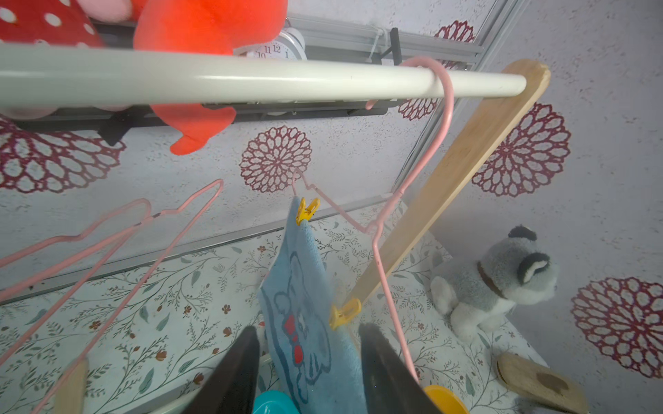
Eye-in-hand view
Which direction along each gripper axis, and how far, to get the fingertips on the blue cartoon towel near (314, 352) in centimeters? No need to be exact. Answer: left by 0 centimetres, down by 20 centimetres and forward by 12 centimetres
